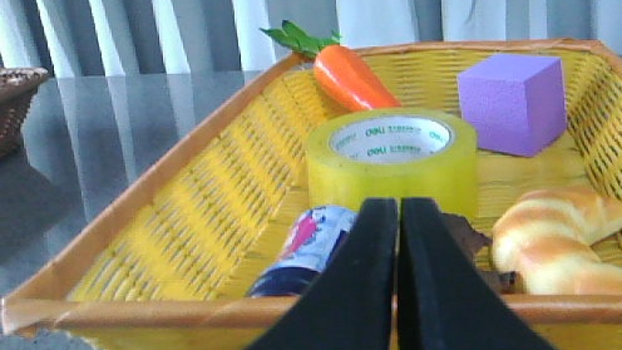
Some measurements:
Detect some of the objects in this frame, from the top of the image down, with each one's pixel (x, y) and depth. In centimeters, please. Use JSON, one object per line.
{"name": "orange carrot", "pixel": [340, 72], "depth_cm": 52.5}
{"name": "purple cube", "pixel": [516, 103], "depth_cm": 45.6}
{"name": "yellow tape roll", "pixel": [398, 153], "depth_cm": 44.2}
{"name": "blue soda can", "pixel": [312, 240], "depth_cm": 28.9}

